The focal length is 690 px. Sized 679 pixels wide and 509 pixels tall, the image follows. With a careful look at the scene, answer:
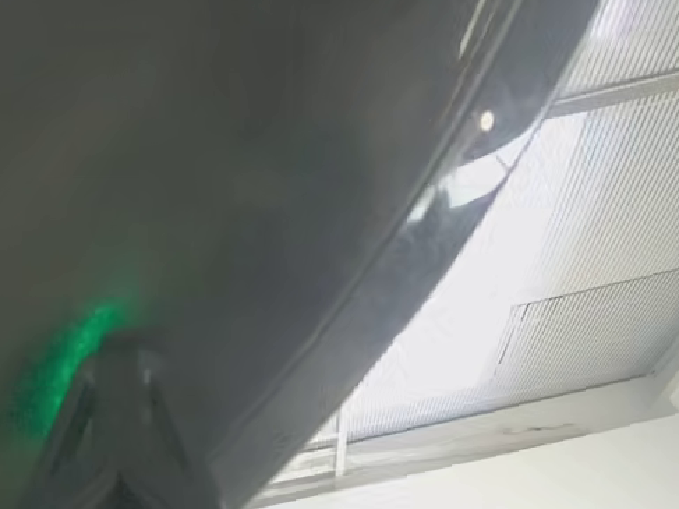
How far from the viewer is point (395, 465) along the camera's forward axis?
6.986 ft

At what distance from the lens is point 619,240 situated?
185.8cm

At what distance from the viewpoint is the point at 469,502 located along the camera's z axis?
2.076 meters

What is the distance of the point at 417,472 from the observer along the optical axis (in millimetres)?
2122

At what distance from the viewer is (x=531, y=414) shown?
7.405ft

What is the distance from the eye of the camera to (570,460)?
2.175 meters

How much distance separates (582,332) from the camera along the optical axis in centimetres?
208.4
